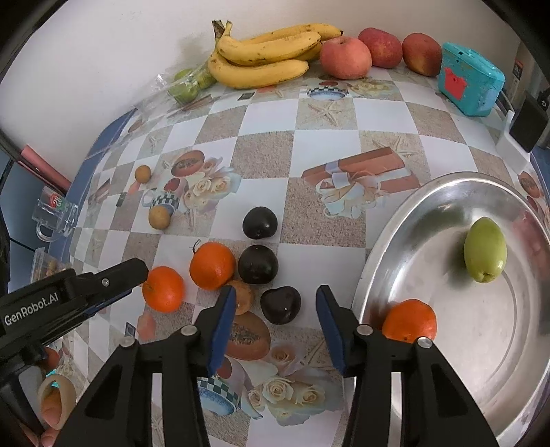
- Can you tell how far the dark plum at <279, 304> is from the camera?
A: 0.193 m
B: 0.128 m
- B
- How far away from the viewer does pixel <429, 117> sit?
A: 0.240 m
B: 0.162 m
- B
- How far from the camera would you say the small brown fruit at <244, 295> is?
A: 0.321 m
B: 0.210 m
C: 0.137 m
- C
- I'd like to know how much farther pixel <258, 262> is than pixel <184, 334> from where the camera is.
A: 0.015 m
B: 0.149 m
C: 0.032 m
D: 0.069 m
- D
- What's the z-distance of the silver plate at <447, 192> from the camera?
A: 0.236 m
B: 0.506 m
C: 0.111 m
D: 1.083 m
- C
